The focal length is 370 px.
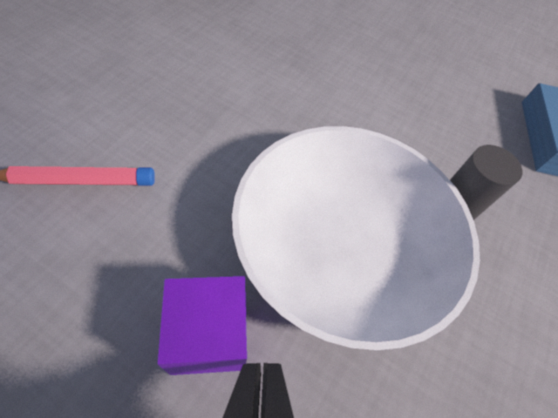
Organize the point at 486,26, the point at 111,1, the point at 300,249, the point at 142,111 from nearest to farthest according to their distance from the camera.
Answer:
the point at 300,249, the point at 142,111, the point at 111,1, the point at 486,26

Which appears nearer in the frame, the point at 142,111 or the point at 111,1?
the point at 142,111

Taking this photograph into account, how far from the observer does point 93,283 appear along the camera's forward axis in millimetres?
183

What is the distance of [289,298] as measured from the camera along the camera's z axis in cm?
17.5

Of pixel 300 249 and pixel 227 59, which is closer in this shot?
pixel 300 249

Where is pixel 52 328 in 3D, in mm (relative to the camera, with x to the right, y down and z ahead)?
(-104, 55, 171)

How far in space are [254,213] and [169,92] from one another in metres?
0.12

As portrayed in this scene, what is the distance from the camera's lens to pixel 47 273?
0.601ft

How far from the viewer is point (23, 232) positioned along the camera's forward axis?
19.3 cm

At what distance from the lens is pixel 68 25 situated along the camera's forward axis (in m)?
0.28

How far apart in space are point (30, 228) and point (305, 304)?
0.15 m

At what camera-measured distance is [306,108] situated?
0.855 feet

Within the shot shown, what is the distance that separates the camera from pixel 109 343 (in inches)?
6.69

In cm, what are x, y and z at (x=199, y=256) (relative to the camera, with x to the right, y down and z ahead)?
(-4.2, 2.5, 19.6)

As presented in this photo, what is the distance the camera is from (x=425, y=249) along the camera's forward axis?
202 mm

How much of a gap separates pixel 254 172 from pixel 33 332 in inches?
4.97

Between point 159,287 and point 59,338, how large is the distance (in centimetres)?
4.8

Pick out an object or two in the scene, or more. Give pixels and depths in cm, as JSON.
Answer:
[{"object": "pencil", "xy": [78, 176], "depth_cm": 20.2}, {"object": "cube", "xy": [203, 326], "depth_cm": 14.6}, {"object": "bowl", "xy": [356, 238], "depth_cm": 20.7}, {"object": "cylinder", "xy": [486, 177], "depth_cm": 18.8}]
